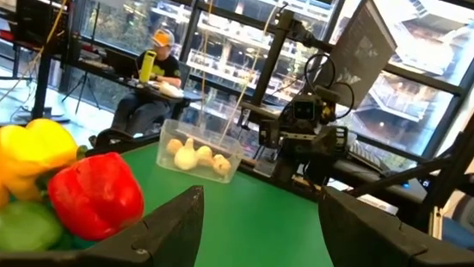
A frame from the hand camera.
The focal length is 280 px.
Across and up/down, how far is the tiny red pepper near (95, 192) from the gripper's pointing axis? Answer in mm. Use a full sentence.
The alignment correction needed for the tiny red pepper near (95, 192) in the gripper frame is 136 millimetres to the left and 63 millimetres down.
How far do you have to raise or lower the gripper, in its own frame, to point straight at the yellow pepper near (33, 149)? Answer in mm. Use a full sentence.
The gripper's vertical error to the yellow pepper near (33, 149), expressed in its own frame, is 33 millimetres down.
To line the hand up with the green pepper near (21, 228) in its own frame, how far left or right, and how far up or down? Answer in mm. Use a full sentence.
To line the gripper up with the green pepper near (21, 228) in its own frame, it should move 196 millimetres to the left and 88 millimetres down.
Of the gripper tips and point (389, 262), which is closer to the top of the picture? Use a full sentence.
The gripper tips are nearer the top of the picture than point (389, 262).
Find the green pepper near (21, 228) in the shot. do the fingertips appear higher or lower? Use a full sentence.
The fingertips are higher in the shot.
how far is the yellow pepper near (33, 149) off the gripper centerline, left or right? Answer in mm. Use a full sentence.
Seen from the wrist camera, the yellow pepper near (33, 149) is offset from the fingertips by 205 millimetres to the left.
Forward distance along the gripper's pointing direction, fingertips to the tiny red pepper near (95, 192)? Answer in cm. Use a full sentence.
The approach depth from the fingertips to the tiny red pepper near (95, 192) is about 12.2 centimetres.
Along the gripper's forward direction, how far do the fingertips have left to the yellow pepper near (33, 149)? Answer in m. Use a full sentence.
The forward distance from the fingertips along the gripper's pointing direction to the yellow pepper near (33, 149) is 0.151 metres.
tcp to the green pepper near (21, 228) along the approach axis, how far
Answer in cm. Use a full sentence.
Only counting the approach direction, the green pepper near (21, 228) is forward of the fingertip plane by 10.2 centimetres.
